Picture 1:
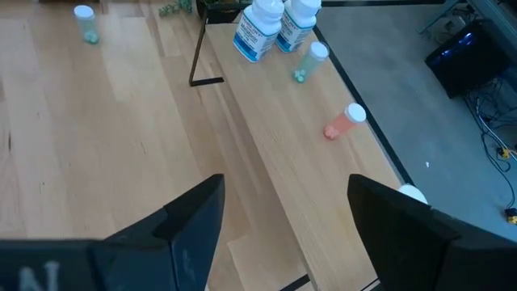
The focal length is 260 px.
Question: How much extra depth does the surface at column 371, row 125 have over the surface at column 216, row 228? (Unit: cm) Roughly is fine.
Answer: 187 centimeters

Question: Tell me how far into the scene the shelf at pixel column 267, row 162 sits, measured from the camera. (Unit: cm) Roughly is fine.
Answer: 32 centimeters

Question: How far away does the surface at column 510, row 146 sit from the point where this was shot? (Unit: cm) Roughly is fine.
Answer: 250 centimeters

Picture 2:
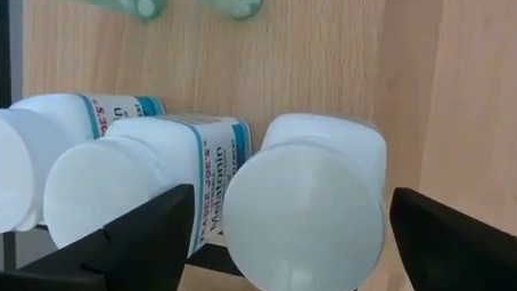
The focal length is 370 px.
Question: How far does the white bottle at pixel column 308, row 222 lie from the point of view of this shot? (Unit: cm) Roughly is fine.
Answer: 9 centimeters

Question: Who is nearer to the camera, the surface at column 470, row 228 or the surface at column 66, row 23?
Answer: the surface at column 470, row 228

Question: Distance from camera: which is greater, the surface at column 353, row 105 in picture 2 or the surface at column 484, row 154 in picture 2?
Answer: the surface at column 484, row 154 in picture 2

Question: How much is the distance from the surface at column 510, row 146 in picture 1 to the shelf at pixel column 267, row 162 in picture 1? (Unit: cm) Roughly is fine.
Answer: 328 centimeters

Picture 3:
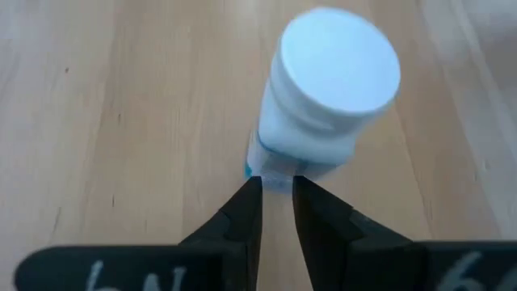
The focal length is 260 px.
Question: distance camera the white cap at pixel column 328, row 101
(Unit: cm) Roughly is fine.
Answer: 7 centimeters

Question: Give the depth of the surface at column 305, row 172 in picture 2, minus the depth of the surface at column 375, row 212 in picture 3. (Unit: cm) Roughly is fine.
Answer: -6 centimeters

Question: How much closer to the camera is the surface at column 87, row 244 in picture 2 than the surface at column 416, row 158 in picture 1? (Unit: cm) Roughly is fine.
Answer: 191 centimeters

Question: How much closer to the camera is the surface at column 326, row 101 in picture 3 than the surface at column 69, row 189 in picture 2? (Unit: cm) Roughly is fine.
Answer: 3 centimeters

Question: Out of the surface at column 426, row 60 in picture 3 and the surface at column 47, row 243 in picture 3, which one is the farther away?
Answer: the surface at column 426, row 60 in picture 3

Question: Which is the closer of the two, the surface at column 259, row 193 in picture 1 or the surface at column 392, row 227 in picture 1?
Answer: the surface at column 392, row 227 in picture 1

